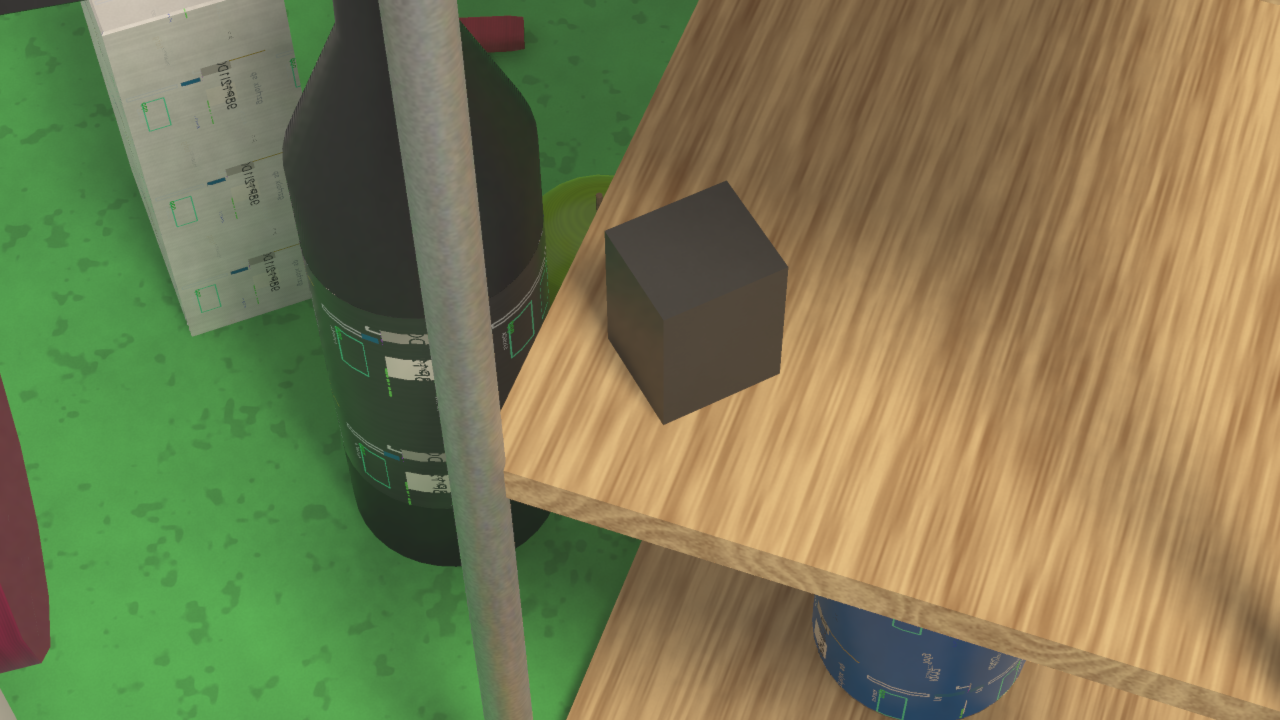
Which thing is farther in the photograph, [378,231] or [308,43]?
[308,43]

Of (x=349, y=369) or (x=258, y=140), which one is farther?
(x=258, y=140)

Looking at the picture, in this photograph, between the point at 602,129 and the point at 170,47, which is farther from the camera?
the point at 602,129

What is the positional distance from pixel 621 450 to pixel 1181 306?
0.487 ft

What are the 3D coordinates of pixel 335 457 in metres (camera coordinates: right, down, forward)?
(-0.112, 0.036, 0.806)

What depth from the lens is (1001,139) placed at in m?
0.587

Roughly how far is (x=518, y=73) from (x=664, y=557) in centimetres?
24.8

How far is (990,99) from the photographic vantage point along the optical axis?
1.954ft

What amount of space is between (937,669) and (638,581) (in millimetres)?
119

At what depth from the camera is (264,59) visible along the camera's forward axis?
2.420 feet

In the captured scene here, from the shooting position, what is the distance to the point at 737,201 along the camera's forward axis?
51.9 centimetres

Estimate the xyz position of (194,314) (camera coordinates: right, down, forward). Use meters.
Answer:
(-0.169, -0.017, 0.827)

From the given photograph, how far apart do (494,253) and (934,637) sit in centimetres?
18.0

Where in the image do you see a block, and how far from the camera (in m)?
[695,301], 0.503 m

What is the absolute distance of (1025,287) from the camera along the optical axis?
0.559 metres

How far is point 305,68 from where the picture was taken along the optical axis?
3.010 feet

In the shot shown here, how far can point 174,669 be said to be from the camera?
0.756 m

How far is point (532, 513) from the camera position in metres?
0.775
